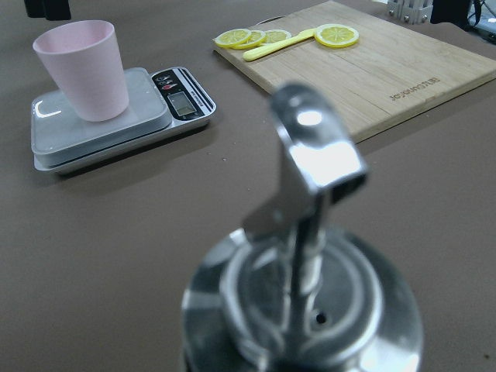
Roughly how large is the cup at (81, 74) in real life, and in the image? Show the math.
Physical span: about 10.2 cm
Edges: (70, 23), (91, 121)
Apparent span = sqrt((91 - 70)^2 + (121 - 23)^2) = 100 px
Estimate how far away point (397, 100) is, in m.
0.388
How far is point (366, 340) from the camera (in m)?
0.137
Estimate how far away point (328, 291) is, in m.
0.144
